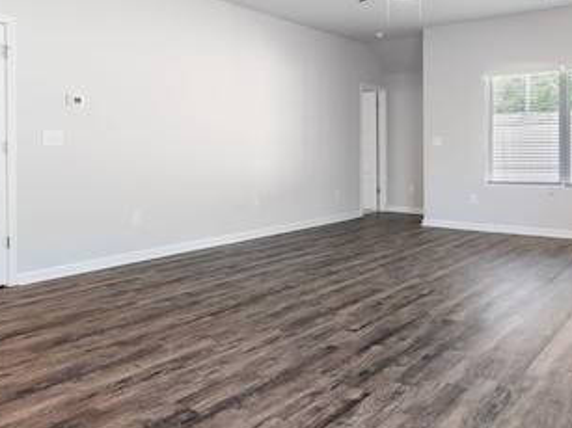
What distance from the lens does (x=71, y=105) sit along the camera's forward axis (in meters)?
4.82

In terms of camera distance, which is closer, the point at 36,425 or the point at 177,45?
the point at 36,425

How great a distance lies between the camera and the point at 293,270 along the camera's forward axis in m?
5.13

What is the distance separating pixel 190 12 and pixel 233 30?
2.38ft

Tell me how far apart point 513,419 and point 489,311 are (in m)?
1.55

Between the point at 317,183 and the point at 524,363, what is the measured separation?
5.32 meters

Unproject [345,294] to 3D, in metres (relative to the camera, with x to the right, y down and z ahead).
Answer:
(0.45, 0.60, 4.31)

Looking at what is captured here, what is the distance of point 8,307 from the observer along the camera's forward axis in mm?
3961

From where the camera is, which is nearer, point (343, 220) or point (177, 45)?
point (177, 45)

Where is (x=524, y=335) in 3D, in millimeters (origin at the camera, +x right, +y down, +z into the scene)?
(1410, 707, 3413)

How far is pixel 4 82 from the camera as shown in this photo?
4.33m

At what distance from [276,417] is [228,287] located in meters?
2.17

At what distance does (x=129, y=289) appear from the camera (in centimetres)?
446

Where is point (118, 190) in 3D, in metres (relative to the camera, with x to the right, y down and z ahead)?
(-1.63, -0.24, 5.28)

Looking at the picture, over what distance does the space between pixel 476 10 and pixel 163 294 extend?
5.19 m

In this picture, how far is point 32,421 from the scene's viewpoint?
235cm

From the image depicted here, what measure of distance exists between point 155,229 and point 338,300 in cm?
237

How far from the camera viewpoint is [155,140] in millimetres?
5587

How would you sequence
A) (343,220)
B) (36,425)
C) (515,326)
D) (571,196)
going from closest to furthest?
(36,425) → (515,326) → (571,196) → (343,220)

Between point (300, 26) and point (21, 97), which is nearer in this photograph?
point (21, 97)

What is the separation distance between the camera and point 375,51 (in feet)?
29.9

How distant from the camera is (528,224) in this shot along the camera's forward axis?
7237 mm

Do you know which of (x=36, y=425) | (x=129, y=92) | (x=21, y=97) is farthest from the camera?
(x=129, y=92)
